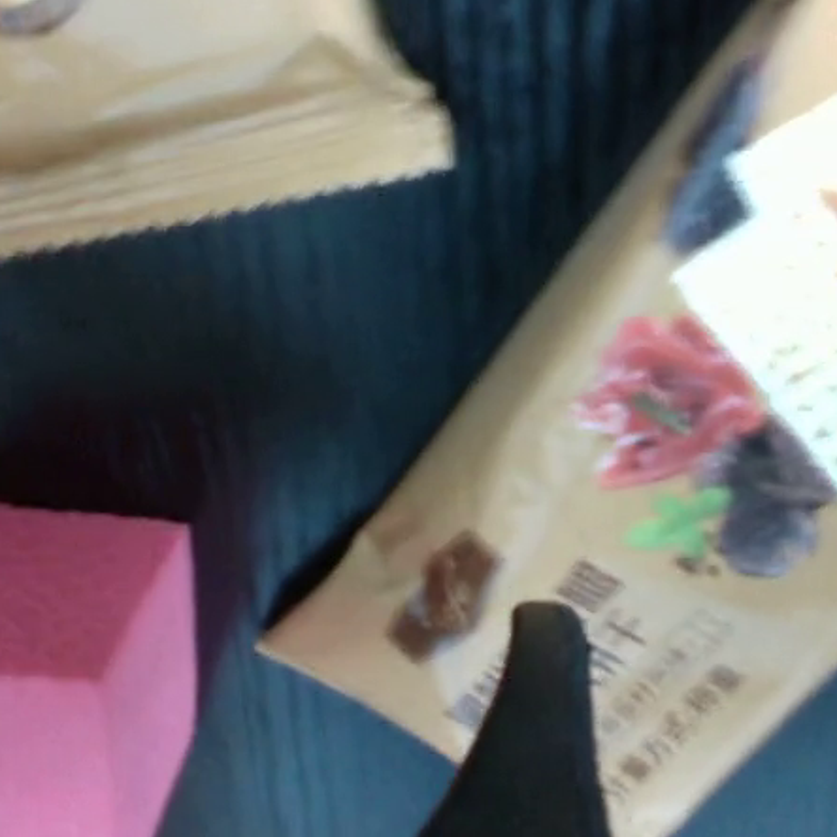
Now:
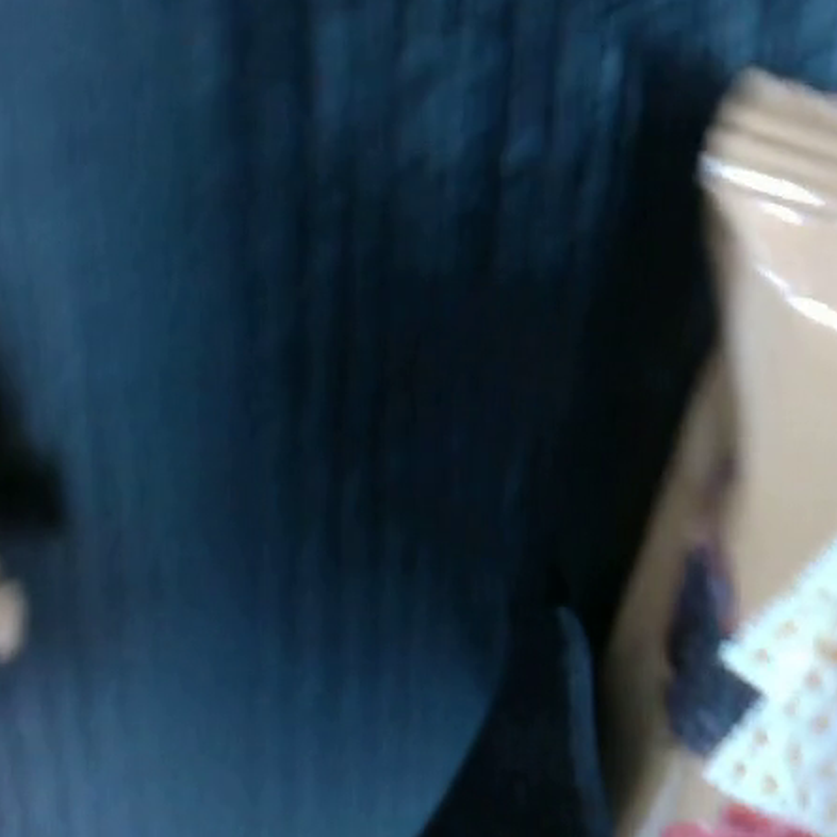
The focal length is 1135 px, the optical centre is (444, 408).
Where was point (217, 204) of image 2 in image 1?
out of view
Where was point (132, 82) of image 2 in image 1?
out of view
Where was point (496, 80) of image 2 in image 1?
out of view
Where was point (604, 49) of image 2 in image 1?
out of view
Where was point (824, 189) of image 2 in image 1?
out of view
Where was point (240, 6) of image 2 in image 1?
out of view
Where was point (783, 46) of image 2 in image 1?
out of view
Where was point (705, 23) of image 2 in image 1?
out of view
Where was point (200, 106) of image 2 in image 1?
out of view
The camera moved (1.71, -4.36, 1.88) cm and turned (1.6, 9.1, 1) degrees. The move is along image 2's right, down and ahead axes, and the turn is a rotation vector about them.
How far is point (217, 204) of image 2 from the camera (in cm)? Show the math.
Same point in image 1: out of view, so can't triangulate
Estimated depth ≈ 10.6 cm
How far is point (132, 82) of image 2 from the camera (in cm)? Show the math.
Same point in image 1: out of view, so can't triangulate
Estimated depth ≈ 10.1 cm
